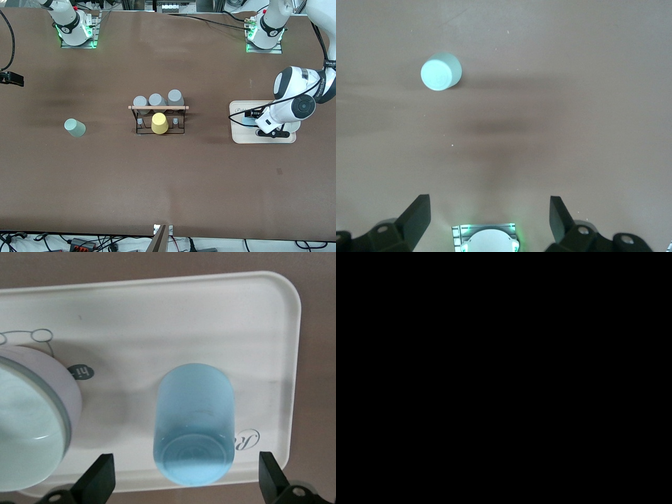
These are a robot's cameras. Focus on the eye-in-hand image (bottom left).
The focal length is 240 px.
the pale round lidded container at column 28, row 422 lateral side relative to the gripper: Left.
distance, fingertips to the light blue cup at column 194, row 431: 2.1 cm.
forward gap from the gripper tips along the gripper's axis to the pale round lidded container at column 28, row 422: 6.3 cm.
